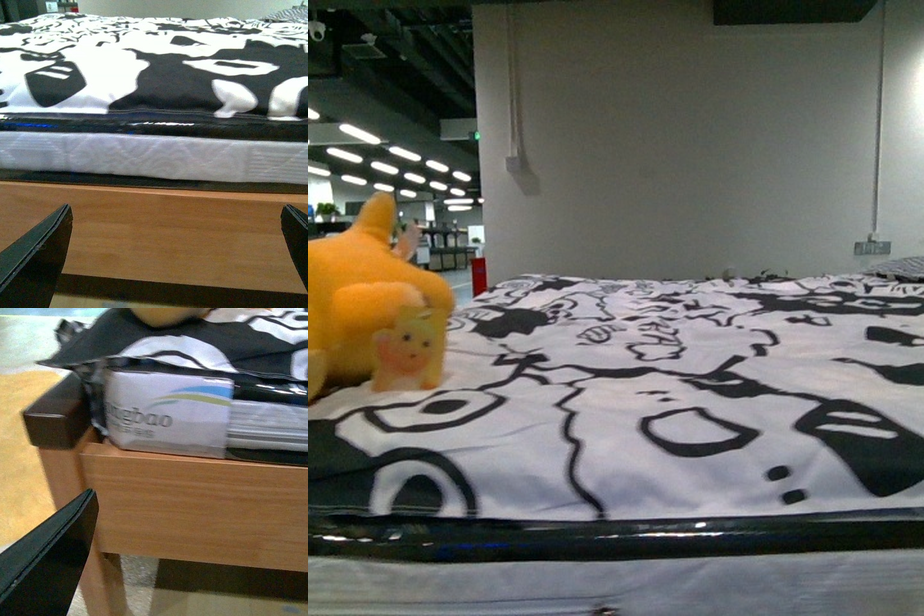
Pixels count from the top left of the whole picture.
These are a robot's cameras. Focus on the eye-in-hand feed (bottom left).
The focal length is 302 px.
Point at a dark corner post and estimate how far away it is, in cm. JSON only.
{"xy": [59, 416], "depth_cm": 25.1}
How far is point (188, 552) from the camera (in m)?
0.346
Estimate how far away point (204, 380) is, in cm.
25.3
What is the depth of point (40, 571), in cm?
6.8
